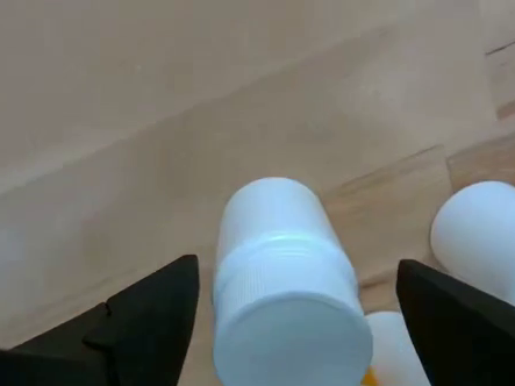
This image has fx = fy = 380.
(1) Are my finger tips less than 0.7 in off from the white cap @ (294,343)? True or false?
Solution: false
